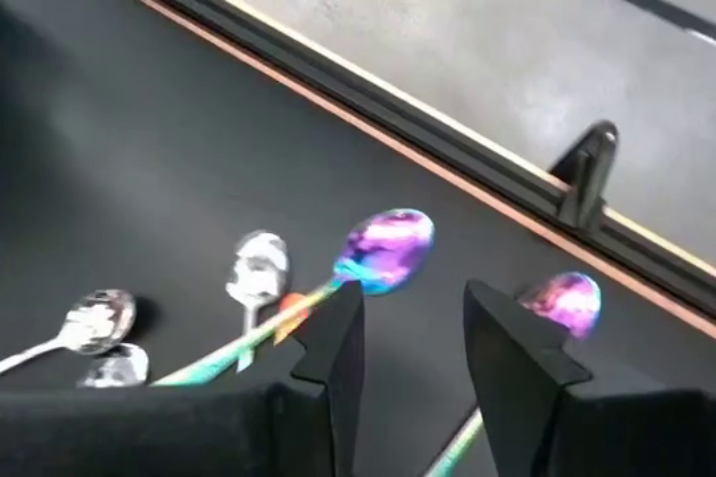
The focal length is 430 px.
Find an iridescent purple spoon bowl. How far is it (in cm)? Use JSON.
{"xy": [390, 240], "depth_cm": 26.1}
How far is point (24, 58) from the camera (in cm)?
31.9
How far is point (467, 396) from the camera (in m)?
0.261
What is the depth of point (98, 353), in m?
0.262
